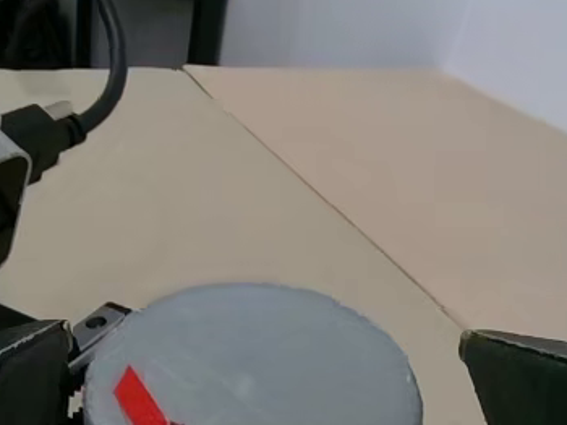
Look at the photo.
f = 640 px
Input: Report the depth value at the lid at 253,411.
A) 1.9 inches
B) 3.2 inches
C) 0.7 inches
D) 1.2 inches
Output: B
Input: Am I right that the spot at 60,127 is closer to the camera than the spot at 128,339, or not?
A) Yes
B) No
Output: B
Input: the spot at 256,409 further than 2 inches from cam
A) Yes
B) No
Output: A
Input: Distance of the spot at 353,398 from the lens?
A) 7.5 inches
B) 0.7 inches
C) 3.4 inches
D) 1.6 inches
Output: C
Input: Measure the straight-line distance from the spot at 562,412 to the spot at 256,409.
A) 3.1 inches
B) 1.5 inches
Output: B
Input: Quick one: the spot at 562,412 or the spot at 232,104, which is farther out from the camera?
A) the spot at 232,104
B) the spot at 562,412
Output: A
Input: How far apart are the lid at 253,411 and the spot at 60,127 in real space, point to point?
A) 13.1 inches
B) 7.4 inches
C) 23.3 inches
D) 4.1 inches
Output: D
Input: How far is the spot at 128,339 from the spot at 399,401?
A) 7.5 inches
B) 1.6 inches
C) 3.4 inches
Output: B
